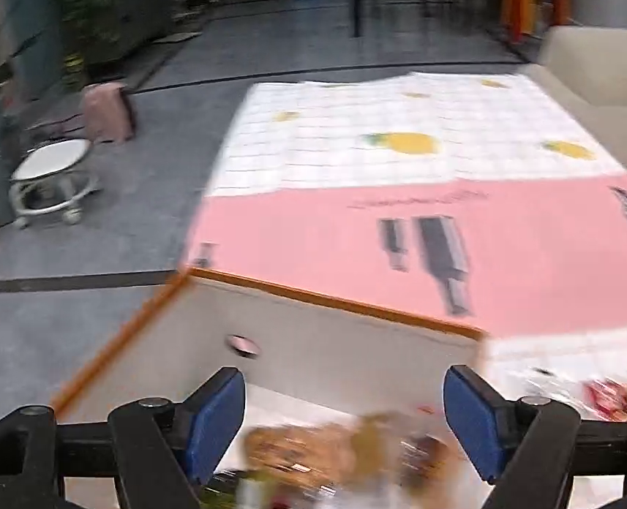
the surface at (464, 320) distance from viewpoint: 18.7 inches.
the surface at (129, 333) distance from viewpoint: 13.2 inches.
the surface at (80, 311) distance from viewpoint: 46.9 inches.
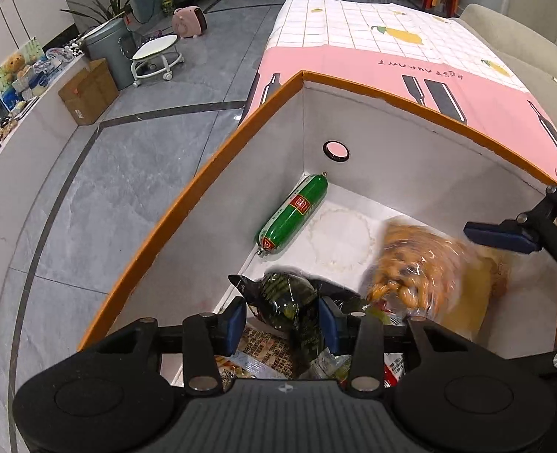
the surface at (277, 223) distance from viewpoint: 8.5 inches.
the surface at (180, 26) distance from viewpoint: 55.3 inches.
the surface at (102, 127) distance from viewpoint: 41.5 inches.
